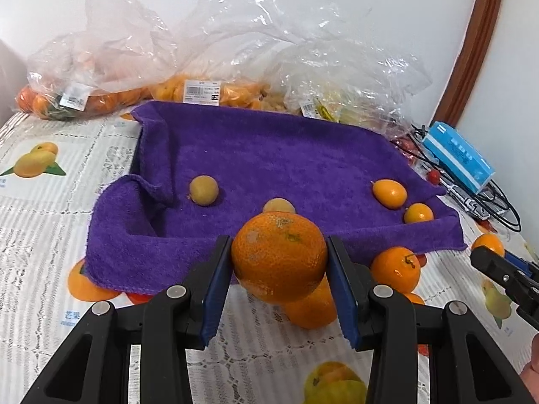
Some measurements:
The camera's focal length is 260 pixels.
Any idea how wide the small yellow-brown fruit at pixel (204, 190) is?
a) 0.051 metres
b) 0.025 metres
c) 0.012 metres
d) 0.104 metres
b) 0.025 metres
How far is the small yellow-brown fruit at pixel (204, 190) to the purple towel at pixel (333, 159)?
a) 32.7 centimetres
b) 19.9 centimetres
b) 19.9 centimetres
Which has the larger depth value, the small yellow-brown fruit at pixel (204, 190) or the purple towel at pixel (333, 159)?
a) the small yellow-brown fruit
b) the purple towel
b) the purple towel
